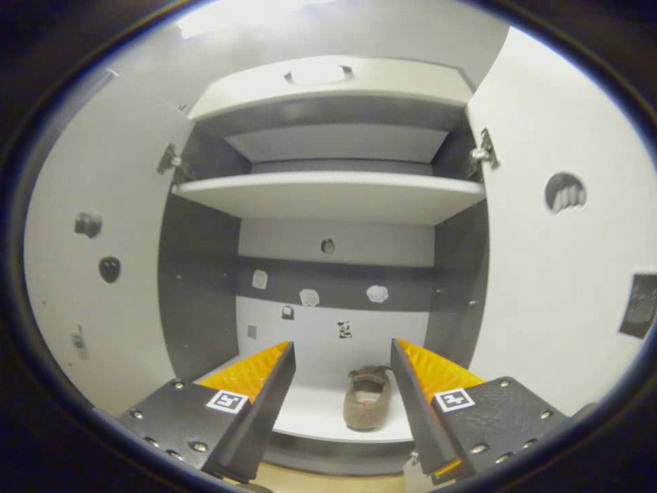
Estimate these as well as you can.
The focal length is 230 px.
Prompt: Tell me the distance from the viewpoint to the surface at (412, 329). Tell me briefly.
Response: About 47.5 cm.

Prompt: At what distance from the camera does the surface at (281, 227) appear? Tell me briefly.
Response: Maybe 55.4 cm.

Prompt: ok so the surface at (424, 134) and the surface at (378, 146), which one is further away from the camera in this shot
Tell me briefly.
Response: The surface at (378, 146) is further.

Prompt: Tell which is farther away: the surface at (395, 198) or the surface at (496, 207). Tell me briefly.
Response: Probably the surface at (395, 198).

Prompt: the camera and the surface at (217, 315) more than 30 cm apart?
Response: yes

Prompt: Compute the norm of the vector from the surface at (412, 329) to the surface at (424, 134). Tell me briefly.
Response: About 49.5 cm apart.

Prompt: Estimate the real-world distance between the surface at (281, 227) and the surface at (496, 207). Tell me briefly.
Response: My estimate is 47.6 cm.

